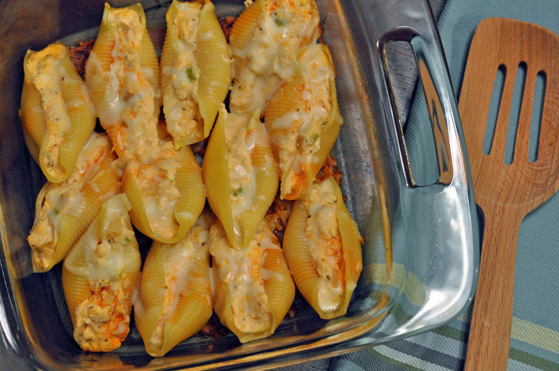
depth from camera for the stuffed pasta shell at [103, 278]

235 millimetres

depth from camera for the spot at pixel [77, 249]

236 millimetres

depth from camera for the spot at pixel [330, 248]

241 millimetres

depth from camera for the spot at pixel [144, 218]

234 millimetres

depth from camera for the spot at pixel [552, 76]

283 millimetres

How far are the spot at pixel [77, 249] and the stuffed pasta shell at [103, 278] from each other?

17 millimetres

Say how far the spot at pixel [552, 76] is from the spot at pixel [144, 218].

213 millimetres

